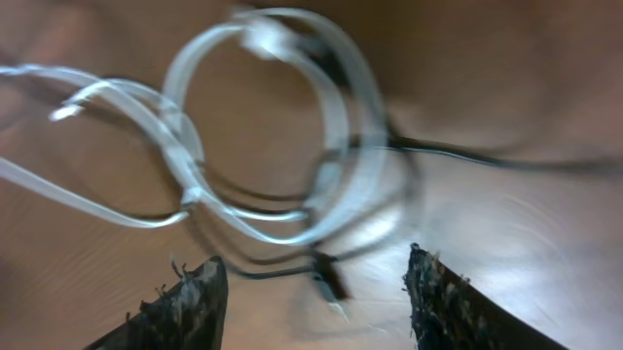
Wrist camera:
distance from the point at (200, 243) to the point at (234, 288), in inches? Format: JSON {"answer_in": 1.4}
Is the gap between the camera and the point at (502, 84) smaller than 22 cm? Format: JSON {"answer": true}
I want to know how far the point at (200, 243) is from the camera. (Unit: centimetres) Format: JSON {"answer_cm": 19.5}
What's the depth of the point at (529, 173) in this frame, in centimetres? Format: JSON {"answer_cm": 13.1}
